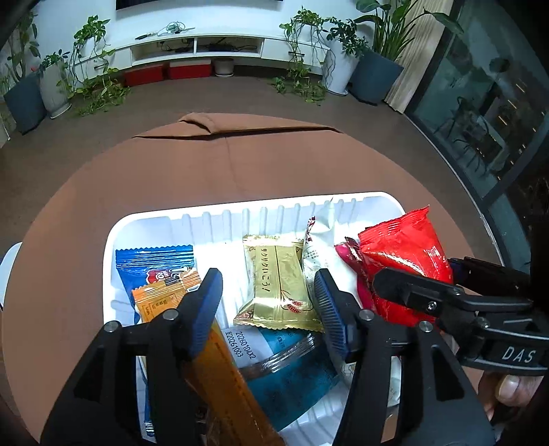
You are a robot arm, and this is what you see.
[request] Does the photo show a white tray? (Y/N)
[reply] Y.
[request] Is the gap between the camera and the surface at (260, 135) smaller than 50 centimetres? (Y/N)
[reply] Y.
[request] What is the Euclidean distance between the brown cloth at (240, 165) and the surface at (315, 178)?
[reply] 9.2 centimetres.
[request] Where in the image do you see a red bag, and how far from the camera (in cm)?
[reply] (405, 254), 12.0 centimetres
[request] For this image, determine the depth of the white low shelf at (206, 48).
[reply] 112.3 centimetres.
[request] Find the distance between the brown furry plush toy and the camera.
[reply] I'd need a view that shows the brown furry plush toy, and this one doesn't.
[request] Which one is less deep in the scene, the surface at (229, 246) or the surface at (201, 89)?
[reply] The surface at (229, 246).
